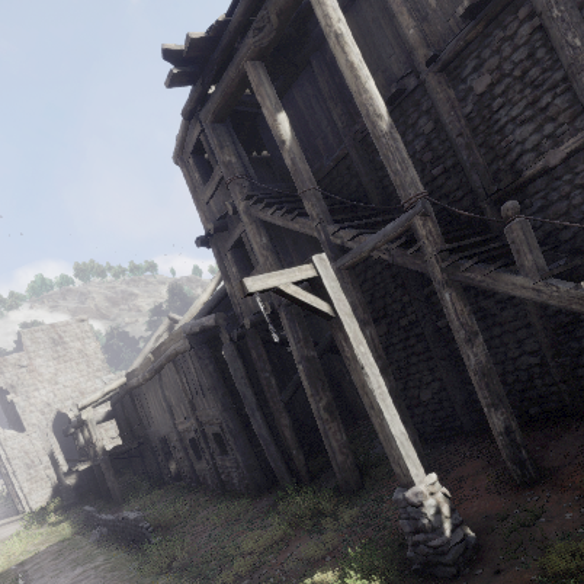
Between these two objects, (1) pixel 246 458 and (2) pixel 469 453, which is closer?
(2) pixel 469 453

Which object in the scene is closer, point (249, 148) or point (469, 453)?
point (469, 453)

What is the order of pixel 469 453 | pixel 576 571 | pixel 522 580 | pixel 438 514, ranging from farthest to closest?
pixel 469 453 > pixel 438 514 > pixel 522 580 > pixel 576 571

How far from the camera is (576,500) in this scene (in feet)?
19.9

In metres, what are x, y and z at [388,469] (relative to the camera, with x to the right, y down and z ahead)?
(2.41, 4.43, 10.85)

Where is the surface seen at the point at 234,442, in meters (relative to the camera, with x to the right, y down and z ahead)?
(-1.78, 4.84, 14.64)

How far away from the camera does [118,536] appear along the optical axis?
1588cm

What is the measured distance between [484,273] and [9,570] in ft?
64.5

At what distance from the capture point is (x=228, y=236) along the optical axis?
13381 millimetres

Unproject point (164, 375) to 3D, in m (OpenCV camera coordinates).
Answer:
(-4.88, 3.39, 18.78)

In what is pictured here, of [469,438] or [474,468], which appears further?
[469,438]

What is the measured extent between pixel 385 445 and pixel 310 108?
9.43 metres

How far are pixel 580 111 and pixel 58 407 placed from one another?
33.4m

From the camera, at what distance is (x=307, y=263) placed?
22.3ft

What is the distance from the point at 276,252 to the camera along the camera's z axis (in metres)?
12.0

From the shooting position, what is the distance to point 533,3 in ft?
26.4

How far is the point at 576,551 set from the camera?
4844 millimetres

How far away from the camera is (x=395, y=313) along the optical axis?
11.7 metres

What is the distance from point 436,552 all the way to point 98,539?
15033mm

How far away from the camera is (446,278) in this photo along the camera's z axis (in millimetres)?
7759

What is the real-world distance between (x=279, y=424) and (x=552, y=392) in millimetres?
7340

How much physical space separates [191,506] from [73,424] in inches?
450

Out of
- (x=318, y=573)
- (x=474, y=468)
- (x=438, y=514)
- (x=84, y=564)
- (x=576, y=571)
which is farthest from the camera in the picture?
(x=84, y=564)
